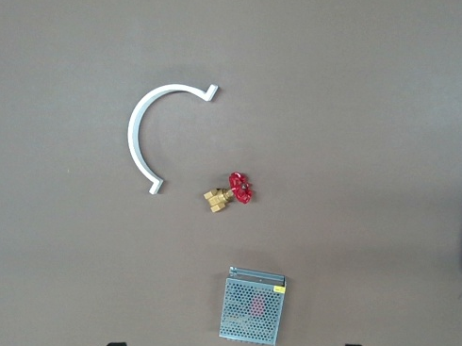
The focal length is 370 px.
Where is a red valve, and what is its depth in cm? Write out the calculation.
Position in the image: (239, 185)
Opposite edges: (233, 172), (248, 202)
Apparent size = sqrt((248 - 233)^2 + (202 - 172)^2) = 34 px
Actual size: about 5.1 cm
Depth = focal length * actual size / apparent size = 370 * 5.1 / 34 = 55.5 cm
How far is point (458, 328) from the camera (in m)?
0.64
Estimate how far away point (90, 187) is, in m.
0.62
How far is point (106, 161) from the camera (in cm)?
61.1
